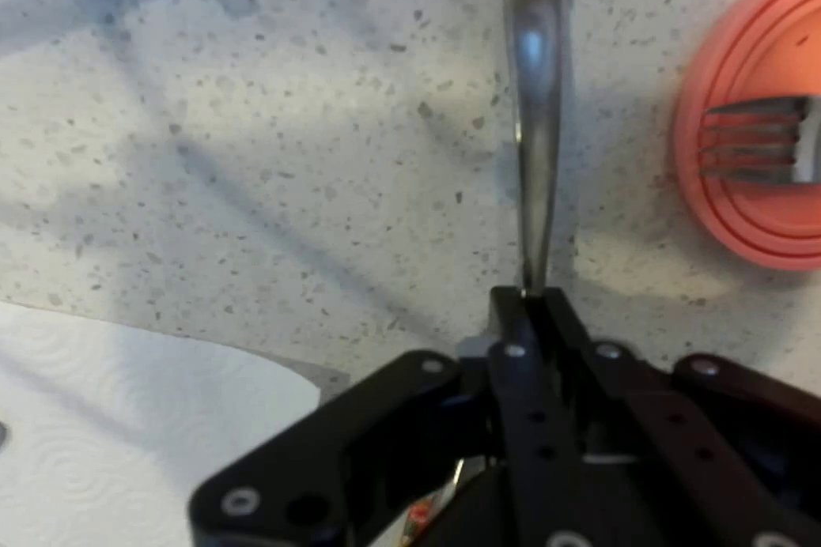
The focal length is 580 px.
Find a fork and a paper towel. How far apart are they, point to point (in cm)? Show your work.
Fork: pixel (807, 138), depth ≈ 16.7 cm
Paper towel: pixel (129, 405), depth ≈ 19.1 cm
Gap in the image plane ≈ 22.3 cm
Depth gap = 19.1 - 16.7 = 2.4 cm
Distance = √(gap in the image plane² + depth gap²) = √(22.3² + 2.4²) = 22.4 cm
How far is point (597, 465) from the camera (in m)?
0.094
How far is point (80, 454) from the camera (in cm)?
19.7
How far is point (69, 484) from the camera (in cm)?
20.1
